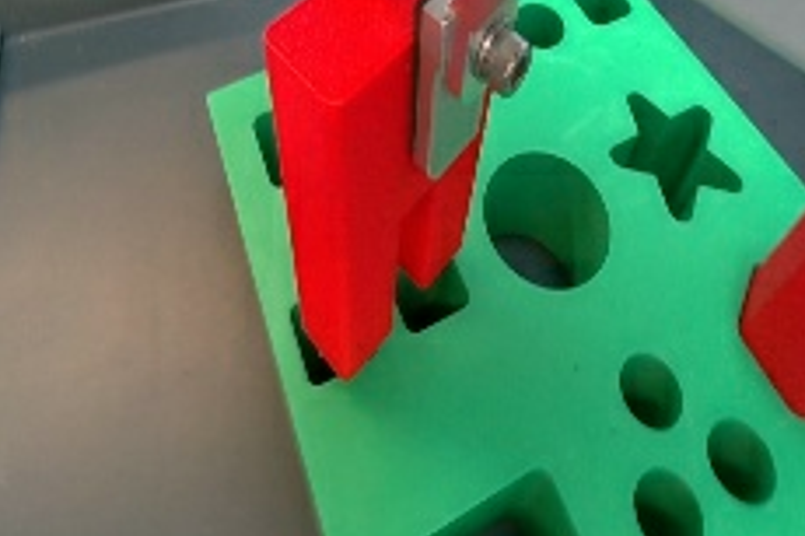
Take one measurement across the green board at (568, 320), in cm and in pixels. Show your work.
True size ≈ 18.5 cm
Edges: (288, 396), (751, 272)
Apparent size = √((751 - 288)² + (396 - 272)²) = 479 px
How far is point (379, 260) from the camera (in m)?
0.168
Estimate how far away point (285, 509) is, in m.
0.223
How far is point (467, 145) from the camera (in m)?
0.170
